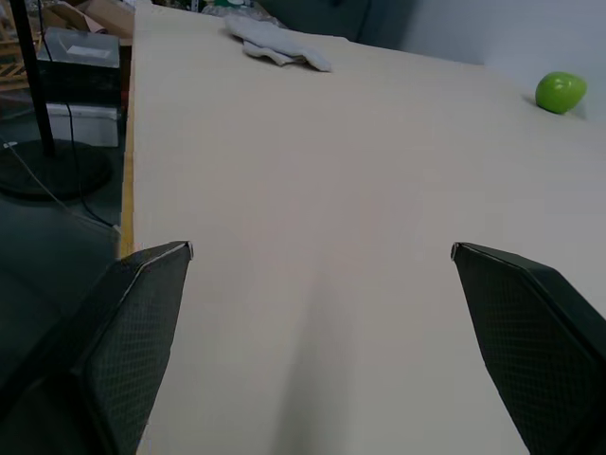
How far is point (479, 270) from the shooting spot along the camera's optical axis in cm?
8.9

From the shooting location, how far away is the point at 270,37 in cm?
57.9

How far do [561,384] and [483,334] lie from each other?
25 mm

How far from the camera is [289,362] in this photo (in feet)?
0.496

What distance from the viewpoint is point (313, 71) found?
51.0 cm

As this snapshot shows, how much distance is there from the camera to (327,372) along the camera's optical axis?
152mm

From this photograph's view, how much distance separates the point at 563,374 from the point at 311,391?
100 millimetres

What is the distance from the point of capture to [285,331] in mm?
163

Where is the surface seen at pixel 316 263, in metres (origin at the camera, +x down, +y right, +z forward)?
(0.021, 0.007, 0.200)

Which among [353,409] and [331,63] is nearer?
[353,409]

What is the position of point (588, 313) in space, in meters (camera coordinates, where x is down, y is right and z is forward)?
(0.015, 0.049, 0.063)

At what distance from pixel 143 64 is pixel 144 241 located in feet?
0.951

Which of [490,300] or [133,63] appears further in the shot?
[133,63]

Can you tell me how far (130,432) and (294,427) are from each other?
8.1 cm

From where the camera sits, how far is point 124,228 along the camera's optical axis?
0.631 feet

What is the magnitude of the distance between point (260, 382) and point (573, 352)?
109 millimetres

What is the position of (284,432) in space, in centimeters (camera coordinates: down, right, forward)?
(7.3, -0.7, 12.9)

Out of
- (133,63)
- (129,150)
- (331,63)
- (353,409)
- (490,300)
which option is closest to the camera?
(490,300)

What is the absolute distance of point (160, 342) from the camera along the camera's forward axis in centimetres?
7.8

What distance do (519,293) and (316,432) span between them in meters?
0.092

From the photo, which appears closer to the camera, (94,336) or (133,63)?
(94,336)

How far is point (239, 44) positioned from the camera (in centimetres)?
54.2

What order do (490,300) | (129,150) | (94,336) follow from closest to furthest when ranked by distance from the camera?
(94,336)
(490,300)
(129,150)
